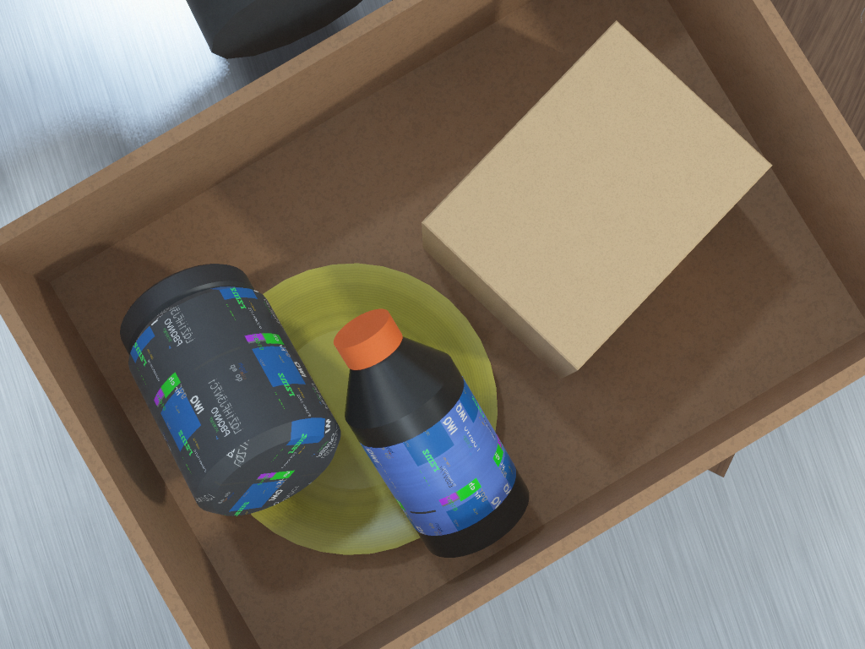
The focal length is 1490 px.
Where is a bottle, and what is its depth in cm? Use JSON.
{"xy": [428, 438], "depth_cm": 69.3}
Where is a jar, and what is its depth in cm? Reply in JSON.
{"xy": [227, 389], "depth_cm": 68.9}
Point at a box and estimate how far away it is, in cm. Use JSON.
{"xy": [590, 200], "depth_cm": 70.6}
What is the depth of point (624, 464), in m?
0.792
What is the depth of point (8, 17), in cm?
81.5
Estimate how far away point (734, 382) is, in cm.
79.5
